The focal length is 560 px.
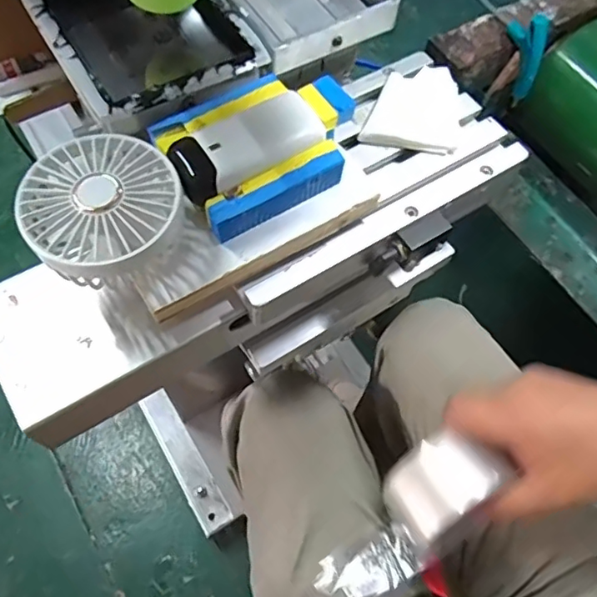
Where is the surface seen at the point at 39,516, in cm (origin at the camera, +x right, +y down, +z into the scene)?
(-48.7, 41.0, 105.1)

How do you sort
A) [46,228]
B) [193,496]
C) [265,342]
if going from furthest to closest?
[193,496] > [265,342] > [46,228]

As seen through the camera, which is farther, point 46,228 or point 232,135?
point 232,135

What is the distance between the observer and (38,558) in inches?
39.96

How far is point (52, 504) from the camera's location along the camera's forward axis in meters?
1.062

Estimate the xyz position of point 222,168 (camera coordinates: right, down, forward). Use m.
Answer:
(-0.045, -0.077, 0.329)

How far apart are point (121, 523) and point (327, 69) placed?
0.909 m

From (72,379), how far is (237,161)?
0.557 ft

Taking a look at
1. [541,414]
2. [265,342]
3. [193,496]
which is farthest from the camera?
[193,496]

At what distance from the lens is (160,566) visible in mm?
1020

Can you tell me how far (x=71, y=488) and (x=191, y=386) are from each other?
0.333 metres

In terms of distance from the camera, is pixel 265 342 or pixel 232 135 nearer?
pixel 232 135

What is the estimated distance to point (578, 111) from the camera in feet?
2.040

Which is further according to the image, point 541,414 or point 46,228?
point 541,414

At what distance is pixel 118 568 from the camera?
1017 millimetres

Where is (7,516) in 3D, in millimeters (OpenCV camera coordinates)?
(-542, 407, 1042)

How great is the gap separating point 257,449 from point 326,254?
249 mm

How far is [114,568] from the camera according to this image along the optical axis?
1.016m

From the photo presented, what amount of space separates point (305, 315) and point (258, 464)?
174 millimetres

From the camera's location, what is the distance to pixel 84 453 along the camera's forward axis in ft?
3.609

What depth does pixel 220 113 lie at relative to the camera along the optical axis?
1.198ft

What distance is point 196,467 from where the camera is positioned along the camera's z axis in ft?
3.318

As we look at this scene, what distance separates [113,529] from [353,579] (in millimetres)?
716
